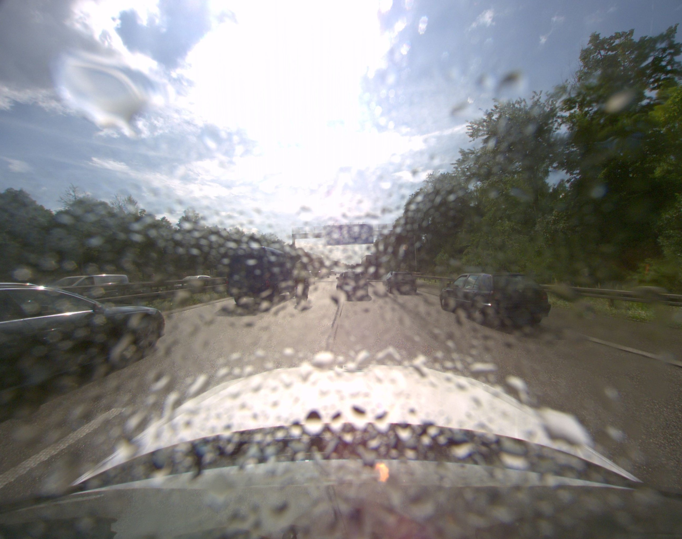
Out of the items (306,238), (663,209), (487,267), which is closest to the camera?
(663,209)

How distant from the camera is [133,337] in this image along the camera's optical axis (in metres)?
4.52

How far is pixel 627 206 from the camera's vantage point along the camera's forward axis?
44.8 feet

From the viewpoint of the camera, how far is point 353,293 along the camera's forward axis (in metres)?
13.4

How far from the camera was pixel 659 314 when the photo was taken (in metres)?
7.14

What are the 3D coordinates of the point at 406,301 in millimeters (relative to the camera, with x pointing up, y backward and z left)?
(-1548, -11858, -2845)

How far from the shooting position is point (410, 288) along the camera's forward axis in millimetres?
15710

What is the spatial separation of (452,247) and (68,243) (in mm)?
64110

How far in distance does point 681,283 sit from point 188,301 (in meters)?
19.4

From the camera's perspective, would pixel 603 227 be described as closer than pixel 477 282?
No

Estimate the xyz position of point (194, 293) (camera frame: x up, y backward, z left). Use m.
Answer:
(-1.24, -12.62, 7.49)

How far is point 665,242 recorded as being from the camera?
32.2 feet

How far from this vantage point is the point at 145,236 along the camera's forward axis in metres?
53.7

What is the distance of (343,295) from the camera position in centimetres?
1370

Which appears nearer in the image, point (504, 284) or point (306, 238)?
point (504, 284)

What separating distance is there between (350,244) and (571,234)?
93.8ft

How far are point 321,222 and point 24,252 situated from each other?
187ft

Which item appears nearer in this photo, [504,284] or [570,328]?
[570,328]

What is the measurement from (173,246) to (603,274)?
284 feet

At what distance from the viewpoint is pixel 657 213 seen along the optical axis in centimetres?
1186

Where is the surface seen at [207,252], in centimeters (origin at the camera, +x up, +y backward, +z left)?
(414, -6847, 3709)

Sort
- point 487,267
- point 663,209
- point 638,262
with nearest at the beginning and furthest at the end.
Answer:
point 638,262 → point 663,209 → point 487,267

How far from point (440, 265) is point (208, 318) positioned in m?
34.7
